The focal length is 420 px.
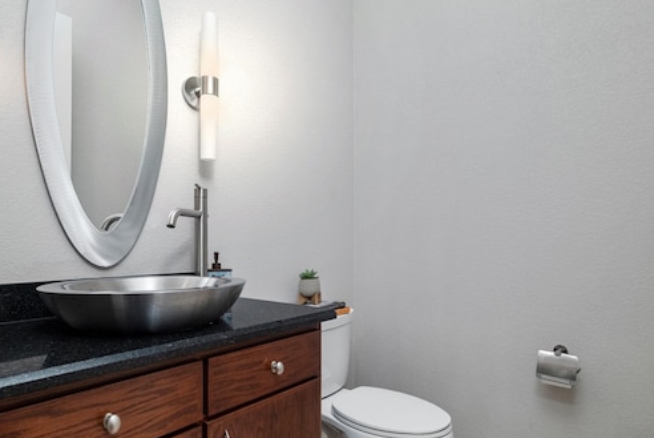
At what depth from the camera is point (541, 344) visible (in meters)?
1.60

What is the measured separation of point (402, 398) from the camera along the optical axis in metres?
1.60

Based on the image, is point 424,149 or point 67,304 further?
point 424,149

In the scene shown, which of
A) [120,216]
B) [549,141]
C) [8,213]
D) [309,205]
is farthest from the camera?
[309,205]

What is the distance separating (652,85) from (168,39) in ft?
5.35

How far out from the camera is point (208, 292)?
34.4 inches

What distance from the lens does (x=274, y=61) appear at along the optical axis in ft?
5.89

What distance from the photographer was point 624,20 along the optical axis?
1499mm

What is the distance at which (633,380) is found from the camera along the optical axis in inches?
55.9

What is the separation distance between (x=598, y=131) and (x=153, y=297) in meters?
1.57

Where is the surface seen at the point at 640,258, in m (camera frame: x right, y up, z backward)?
(1.08, -0.14, -1.43)

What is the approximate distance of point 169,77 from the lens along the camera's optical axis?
143 centimetres

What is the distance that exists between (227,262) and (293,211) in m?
0.41

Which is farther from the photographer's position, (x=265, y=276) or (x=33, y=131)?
(x=265, y=276)

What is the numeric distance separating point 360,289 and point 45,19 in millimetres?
1627

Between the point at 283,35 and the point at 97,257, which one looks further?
the point at 283,35

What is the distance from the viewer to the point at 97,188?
1.24 m

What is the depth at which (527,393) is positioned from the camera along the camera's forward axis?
1.63m

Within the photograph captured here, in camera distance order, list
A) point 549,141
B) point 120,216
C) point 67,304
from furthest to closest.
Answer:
point 549,141 > point 120,216 > point 67,304

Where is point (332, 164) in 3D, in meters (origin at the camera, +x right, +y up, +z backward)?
(0.03, 0.26, -2.08)

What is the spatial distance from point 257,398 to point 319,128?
4.47 feet

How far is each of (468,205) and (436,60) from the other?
68 centimetres

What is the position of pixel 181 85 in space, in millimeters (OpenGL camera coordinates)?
(-491, 446, -1453)
